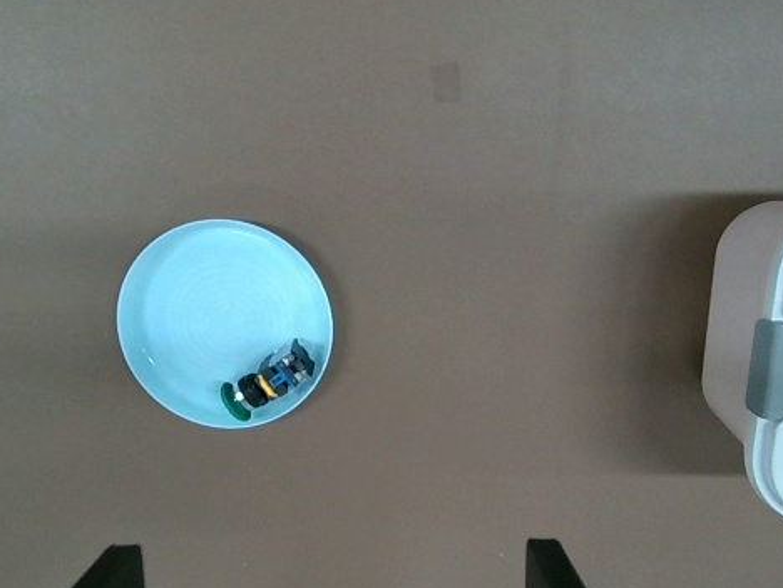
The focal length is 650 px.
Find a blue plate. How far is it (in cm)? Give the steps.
Location: (183, 302)
Opposite edges: (117, 324), (333, 324)
Size in the image = 333 − 117 = 216 px
Physical size ≈ 18.6 cm
Distance from the camera = focal length × physical size ÷ size in the image = 650 × 18.6 ÷ 216 = 56.0 cm
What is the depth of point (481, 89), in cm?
52.0
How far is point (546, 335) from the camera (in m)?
0.566
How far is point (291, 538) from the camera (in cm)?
61.8
